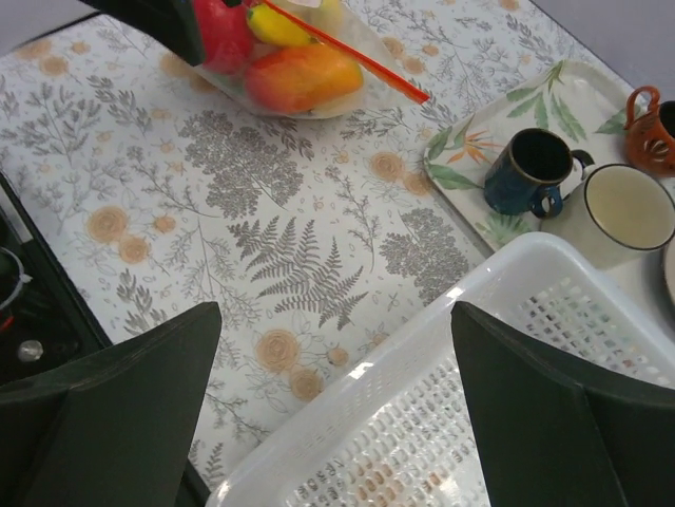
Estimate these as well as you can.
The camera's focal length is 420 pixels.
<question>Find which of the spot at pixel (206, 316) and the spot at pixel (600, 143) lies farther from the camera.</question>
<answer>the spot at pixel (600, 143)</answer>
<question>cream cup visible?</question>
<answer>Yes</answer>
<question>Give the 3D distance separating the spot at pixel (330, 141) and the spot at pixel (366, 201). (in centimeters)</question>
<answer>Around 8.6 cm.</answer>
